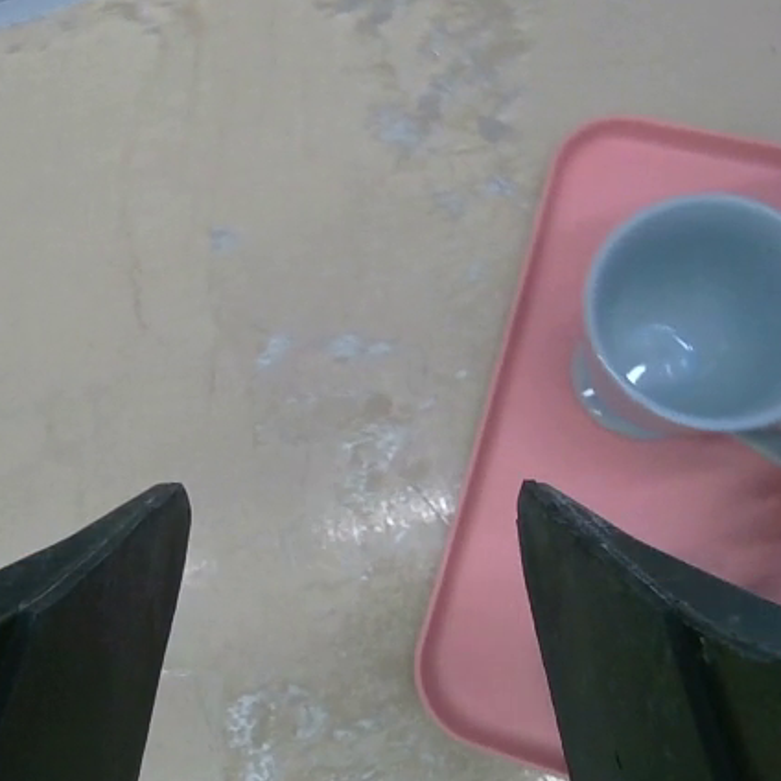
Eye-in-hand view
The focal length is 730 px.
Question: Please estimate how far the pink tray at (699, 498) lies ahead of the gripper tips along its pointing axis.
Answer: 9.8 cm

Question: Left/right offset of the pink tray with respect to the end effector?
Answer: right: 15.7 cm

